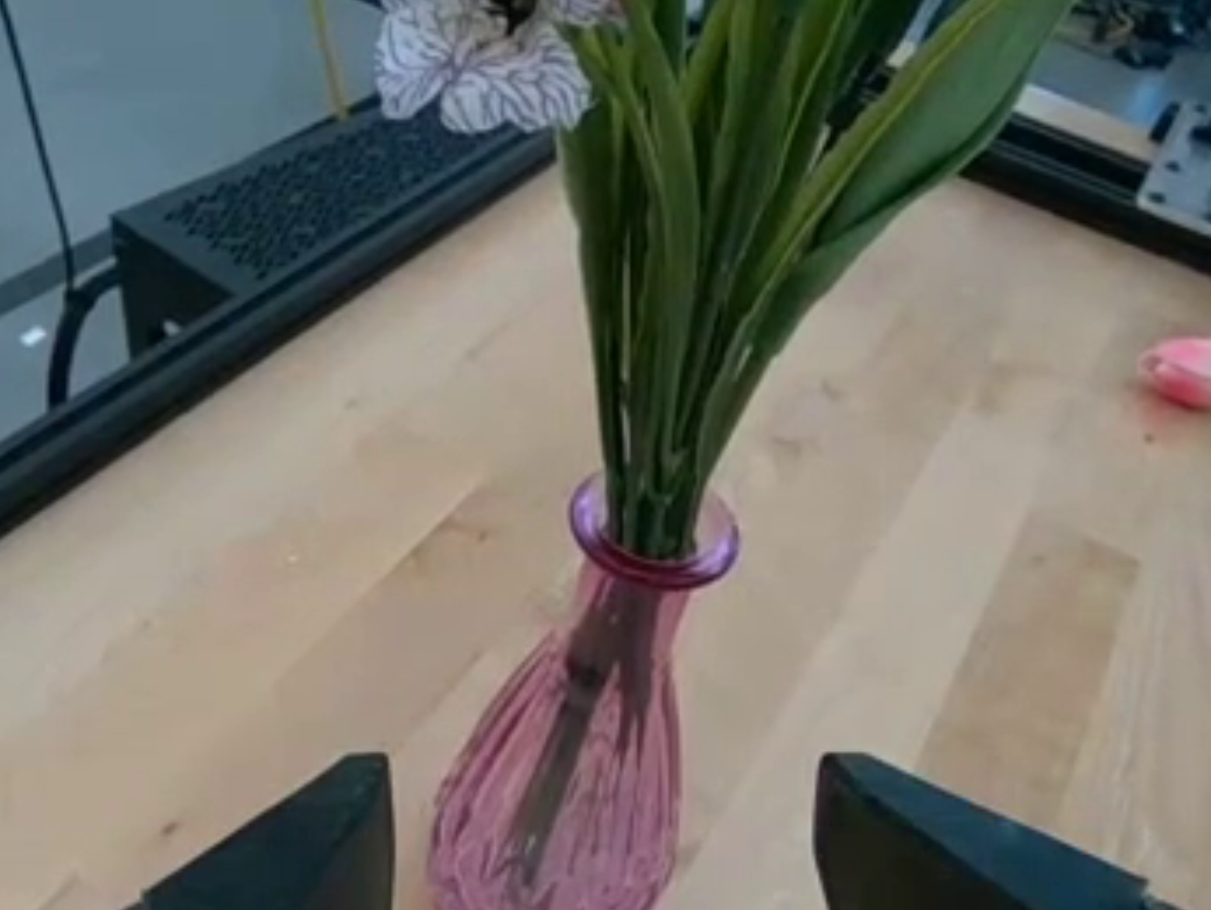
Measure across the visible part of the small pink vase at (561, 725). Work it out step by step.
Real size ≈ 5.0 cm
Opposite edges: (488, 711), (680, 749)
Apparent size = sqrt((680 - 488)^2 + (749 - 711)^2) = 196 px
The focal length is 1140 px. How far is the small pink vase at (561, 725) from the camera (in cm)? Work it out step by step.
Distance = focal length * real size / apparent size = 1140 * 5.0 / 196 = 29.1 cm
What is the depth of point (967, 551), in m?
0.469
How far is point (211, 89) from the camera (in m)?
2.560
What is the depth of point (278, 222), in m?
1.061
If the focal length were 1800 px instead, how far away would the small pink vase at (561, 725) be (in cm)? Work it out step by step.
Distance = focal length * real size / apparent size = 1800 * 5.0 / 196 = 45.9 cm
